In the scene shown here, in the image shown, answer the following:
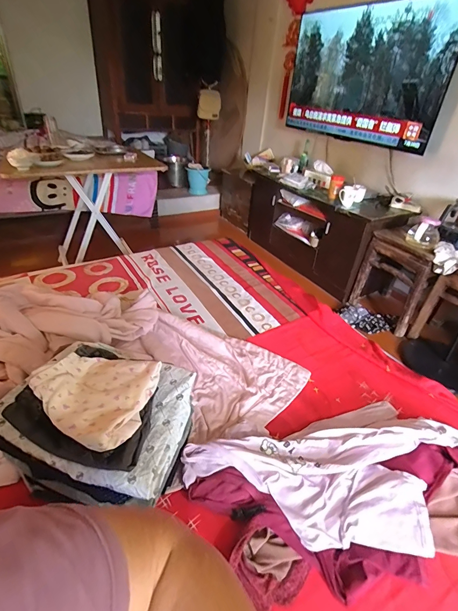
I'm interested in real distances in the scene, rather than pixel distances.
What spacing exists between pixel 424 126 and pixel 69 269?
7.314 ft

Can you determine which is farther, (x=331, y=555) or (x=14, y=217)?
(x=14, y=217)

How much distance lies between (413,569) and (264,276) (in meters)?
1.087

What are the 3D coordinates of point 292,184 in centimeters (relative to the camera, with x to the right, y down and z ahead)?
(48.8, -93.3, 252.4)

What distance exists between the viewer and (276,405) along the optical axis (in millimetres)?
847

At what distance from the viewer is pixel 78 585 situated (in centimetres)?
19.0

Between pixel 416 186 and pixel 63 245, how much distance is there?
8.249ft

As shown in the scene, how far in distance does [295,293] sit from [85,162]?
1.404 m

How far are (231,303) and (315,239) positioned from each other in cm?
147.6

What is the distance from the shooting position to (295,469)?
66.1 cm

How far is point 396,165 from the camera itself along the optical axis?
91.28 inches

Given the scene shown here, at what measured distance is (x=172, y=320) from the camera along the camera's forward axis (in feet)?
3.540

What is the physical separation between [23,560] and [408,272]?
7.194ft

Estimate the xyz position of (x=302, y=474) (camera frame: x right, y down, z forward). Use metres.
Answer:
(0.148, 0.340, 0.659)

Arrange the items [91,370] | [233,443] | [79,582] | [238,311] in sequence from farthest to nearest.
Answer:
1. [238,311]
2. [233,443]
3. [91,370]
4. [79,582]

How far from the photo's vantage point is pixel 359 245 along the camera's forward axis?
2120 mm

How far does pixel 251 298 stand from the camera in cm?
127.7

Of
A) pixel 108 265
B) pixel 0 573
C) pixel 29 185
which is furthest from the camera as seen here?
pixel 29 185

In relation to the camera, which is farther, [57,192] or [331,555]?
[57,192]

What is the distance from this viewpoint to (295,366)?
3.199 ft

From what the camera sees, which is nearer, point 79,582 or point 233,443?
point 79,582

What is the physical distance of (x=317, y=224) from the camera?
2.448 meters

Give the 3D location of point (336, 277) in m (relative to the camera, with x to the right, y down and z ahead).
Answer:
(0.794, -0.204, 2.406)
